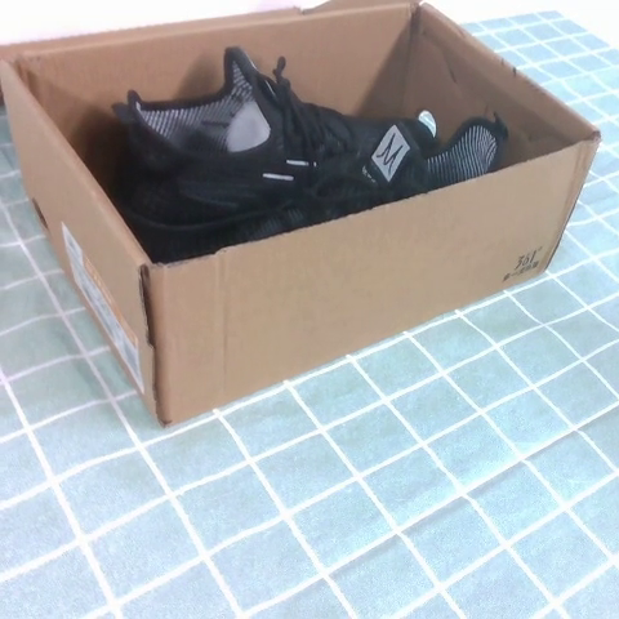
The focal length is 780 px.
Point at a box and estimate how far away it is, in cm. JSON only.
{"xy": [210, 329], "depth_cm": 41.5}
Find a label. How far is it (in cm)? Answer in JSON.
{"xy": [121, 335], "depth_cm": 43.9}
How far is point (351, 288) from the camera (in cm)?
46.4
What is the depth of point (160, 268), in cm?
37.1
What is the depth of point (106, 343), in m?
0.491
